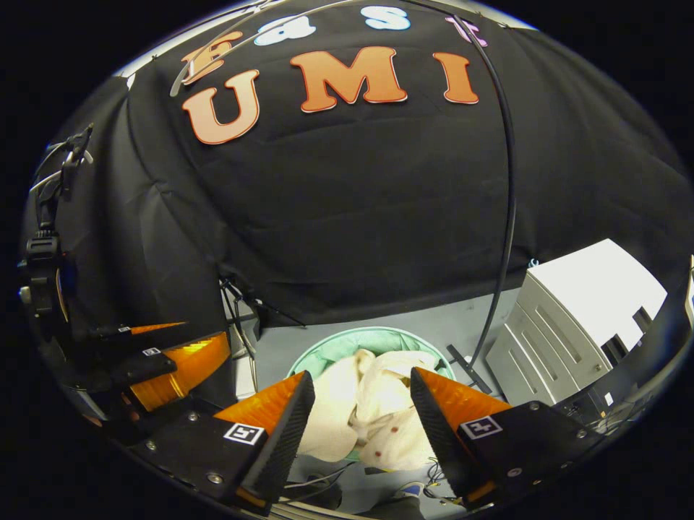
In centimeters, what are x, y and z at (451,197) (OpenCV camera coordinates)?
(39.2, -27.0, 78.0)

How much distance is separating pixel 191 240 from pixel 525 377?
134.9cm

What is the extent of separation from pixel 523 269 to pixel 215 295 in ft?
5.225

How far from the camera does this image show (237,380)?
896 mm

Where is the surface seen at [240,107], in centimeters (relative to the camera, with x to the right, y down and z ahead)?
(-37.3, -60.2, 56.3)

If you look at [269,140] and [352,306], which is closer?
[269,140]

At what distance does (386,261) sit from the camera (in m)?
0.944

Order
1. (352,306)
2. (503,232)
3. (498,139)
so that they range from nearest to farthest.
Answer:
(498,139)
(503,232)
(352,306)

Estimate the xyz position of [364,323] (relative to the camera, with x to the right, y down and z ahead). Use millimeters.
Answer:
(88, 359, 1116)

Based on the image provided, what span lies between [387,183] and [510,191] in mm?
449

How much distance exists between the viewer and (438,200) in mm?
789

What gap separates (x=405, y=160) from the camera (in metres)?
0.705

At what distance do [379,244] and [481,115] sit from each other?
0.739 m

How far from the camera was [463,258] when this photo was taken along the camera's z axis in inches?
37.16

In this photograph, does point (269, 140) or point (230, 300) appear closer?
point (269, 140)

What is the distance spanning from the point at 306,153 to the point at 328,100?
22.9cm

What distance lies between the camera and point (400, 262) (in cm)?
95.1

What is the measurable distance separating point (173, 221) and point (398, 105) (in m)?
0.940

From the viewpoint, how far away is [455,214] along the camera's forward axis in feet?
2.692

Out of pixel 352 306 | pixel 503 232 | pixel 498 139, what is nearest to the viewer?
pixel 498 139

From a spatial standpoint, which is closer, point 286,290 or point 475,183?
point 475,183

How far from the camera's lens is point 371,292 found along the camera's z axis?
3.448ft

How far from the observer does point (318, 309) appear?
1.112 m
